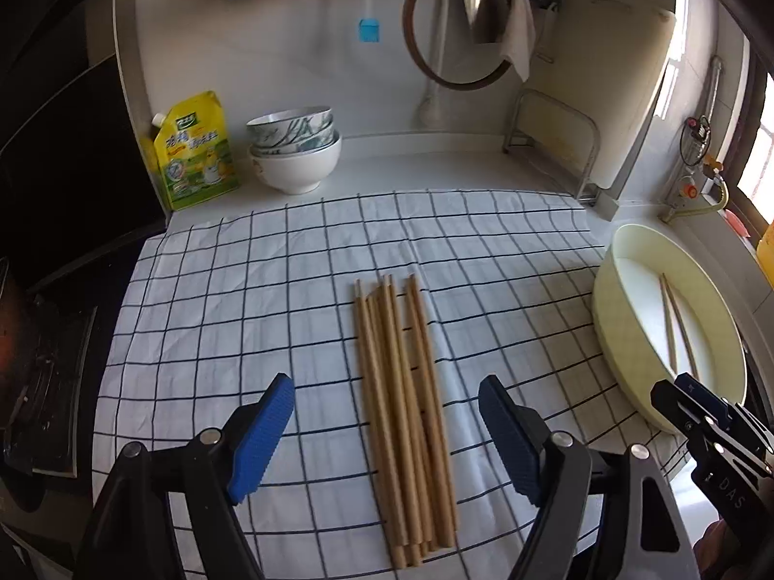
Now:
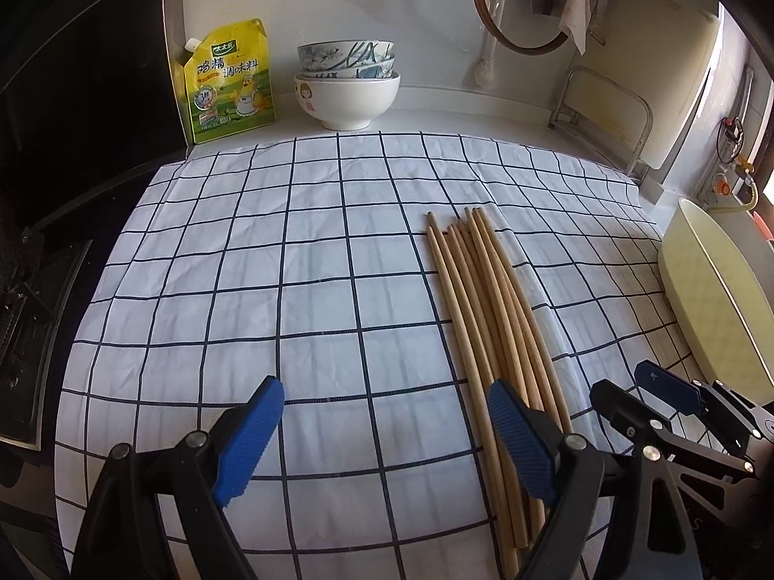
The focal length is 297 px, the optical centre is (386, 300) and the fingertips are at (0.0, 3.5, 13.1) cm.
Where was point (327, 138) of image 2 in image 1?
[278, 210]
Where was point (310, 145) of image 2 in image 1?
[264, 219]
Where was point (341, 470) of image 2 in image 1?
[281, 481]
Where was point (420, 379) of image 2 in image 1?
[333, 422]
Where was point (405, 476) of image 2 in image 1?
[321, 487]
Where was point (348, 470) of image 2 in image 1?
[285, 482]
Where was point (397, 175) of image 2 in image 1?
[333, 245]
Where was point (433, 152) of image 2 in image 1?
[368, 214]
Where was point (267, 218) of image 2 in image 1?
[231, 296]
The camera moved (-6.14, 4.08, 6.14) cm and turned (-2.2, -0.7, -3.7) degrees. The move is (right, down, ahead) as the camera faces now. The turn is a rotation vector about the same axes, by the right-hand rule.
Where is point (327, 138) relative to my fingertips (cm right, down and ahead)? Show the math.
In image 1: (278, 210)
Lens distortion: too large to triangulate
Estimated depth ≈ 28.3 cm
Right of the camera ≈ -6.4 cm
Down from the camera ≈ -17.7 cm
From the fingertips = (right, down, depth) - fingertips = (-6.4, -17.7, 28.3) - (0.0, 3.5, 13.1) = (-6.4, -21.2, 15.2) cm
If I closed now, would that point be between the fingertips? no
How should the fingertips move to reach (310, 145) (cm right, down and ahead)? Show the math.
In image 1: (264, 219)
Lens distortion: too large to triangulate
Estimated depth ≈ 27.7 cm
Right of the camera ≈ -8.1 cm
Down from the camera ≈ -16.5 cm
From the fingertips = (right, down, depth) - fingertips = (-8.1, -16.5, 27.7) - (0.0, 3.5, 13.1) = (-8.1, -20.0, 14.6) cm
If I closed now, would that point be between the fingertips? no
